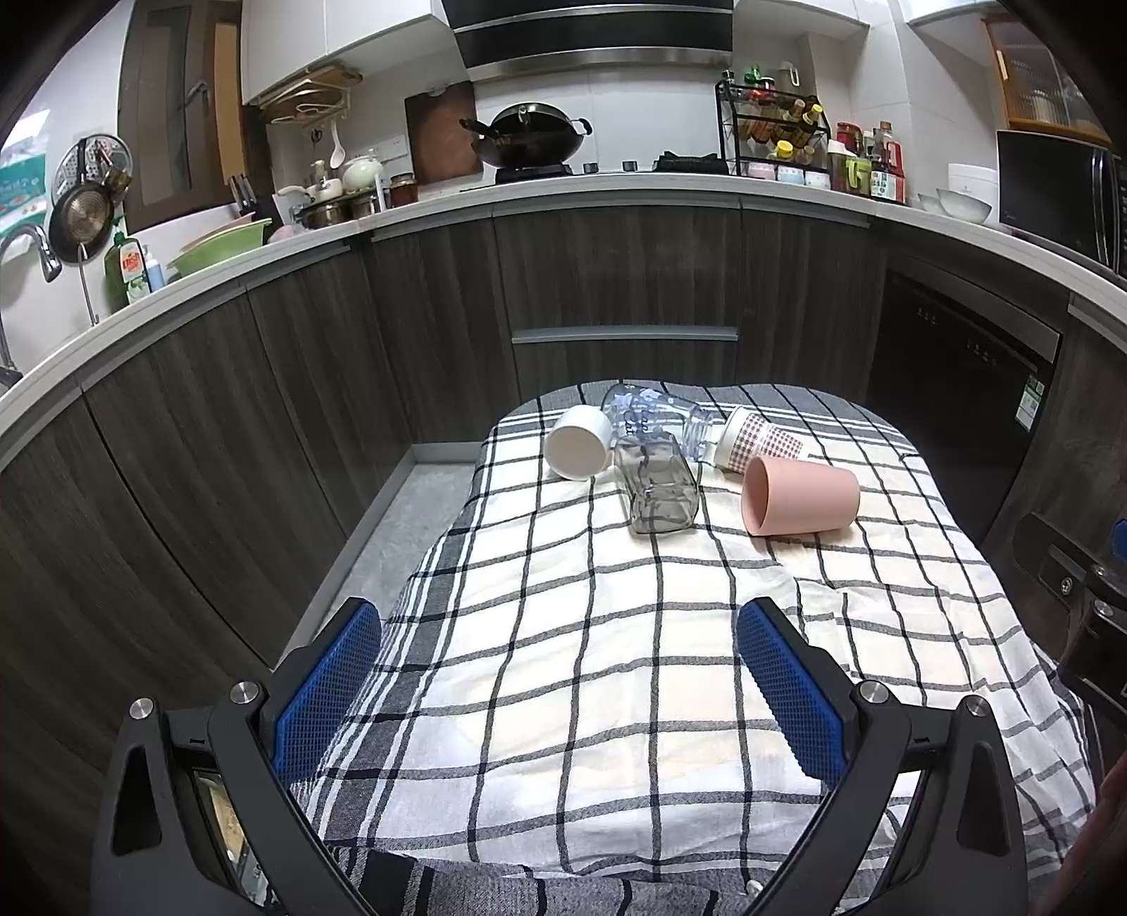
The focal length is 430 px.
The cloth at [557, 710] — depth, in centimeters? About 26.5 cm.
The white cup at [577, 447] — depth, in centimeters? About 44.8 cm.
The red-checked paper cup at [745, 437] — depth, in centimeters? About 41.6 cm.
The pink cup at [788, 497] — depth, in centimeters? About 33.5 cm.
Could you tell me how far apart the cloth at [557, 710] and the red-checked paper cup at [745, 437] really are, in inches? I'd say 12.4 in.
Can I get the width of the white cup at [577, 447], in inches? About 2.7 in across.
